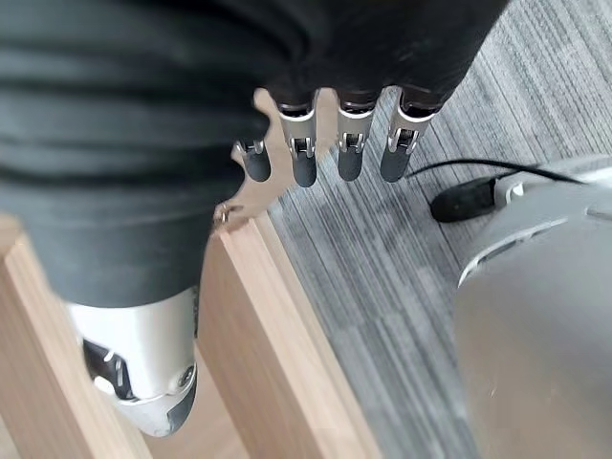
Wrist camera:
<question>Compute the depth of the surface at (x=587, y=350) in camera coordinates. (Unit: mm) Just the number.</question>
<answer>77</answer>
<question>what is distance of the surface at (x=120, y=161) to the camera
(Unit: mm) Just the number.</question>
<answer>46</answer>
<question>Is the surface at (x=582, y=65) less than 1000 mm out from the lens? Answer yes or no.</question>
<answer>Yes</answer>
<question>Which is nearer to us in this shot, the surface at (x=363, y=96) or the surface at (x=142, y=311)?</question>
<answer>surface at (x=142, y=311)</answer>
<question>Under 800 mm from the camera, the surface at (x=371, y=217)? Answer yes or no.</question>
<answer>Yes</answer>
